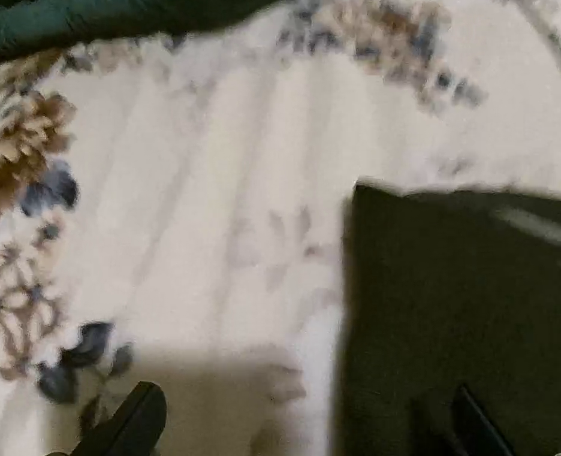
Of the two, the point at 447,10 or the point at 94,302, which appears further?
the point at 447,10

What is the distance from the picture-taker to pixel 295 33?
32.3 cm

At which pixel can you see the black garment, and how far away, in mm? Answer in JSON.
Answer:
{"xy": [532, 328], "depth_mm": 127}

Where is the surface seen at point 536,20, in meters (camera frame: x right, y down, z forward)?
(0.339, -0.307, 0.359)

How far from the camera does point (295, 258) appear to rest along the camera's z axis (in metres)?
0.18

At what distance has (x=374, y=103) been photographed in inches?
9.85

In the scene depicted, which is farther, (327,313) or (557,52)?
(557,52)

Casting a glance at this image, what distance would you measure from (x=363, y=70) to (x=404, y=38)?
8.2 centimetres

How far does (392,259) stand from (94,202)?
188mm

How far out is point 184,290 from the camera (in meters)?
0.18

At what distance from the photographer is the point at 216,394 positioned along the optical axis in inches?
5.90

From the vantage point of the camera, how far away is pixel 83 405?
152 mm

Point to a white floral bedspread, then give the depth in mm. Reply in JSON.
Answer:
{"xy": [196, 208], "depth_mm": 211}

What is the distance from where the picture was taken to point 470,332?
0.13m

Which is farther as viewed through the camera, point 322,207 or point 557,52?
point 557,52

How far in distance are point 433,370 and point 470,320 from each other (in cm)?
2.7

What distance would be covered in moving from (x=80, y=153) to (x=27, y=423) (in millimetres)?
195

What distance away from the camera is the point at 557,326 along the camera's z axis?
0.12 meters

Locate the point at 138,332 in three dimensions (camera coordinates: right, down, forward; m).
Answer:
(-0.073, 0.051, 0.172)
